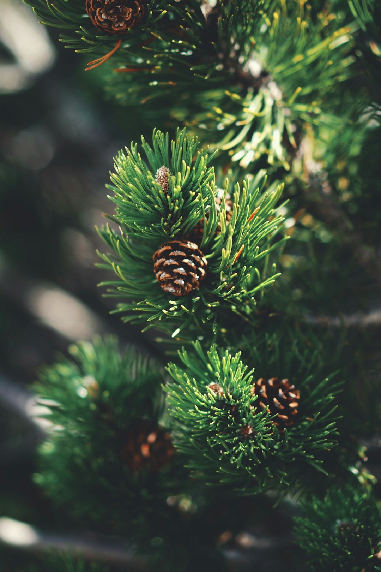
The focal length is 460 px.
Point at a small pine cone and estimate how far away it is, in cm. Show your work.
Position in the image: (179, 266)
Opposite edges: (176, 240), (182, 295)
Apparent size = √((182 - 176)² + (295 - 240)²) = 55 px
Real size ≈ 4.0 cm
Distance from the camera = focal length × real size / apparent size = 460 × 4.0 / 55 = 33.5 cm
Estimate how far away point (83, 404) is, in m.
0.466
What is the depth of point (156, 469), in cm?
46.3
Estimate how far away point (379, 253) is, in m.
0.474
